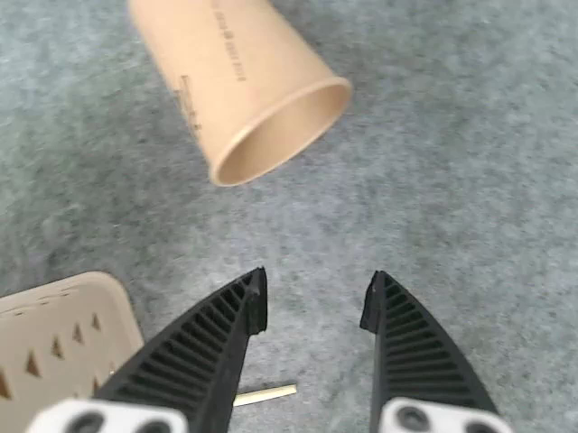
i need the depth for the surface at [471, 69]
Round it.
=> Depth: 21 cm.
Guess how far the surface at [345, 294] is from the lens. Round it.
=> 23 cm.
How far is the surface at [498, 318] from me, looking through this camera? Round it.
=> I'd estimate 22 cm.
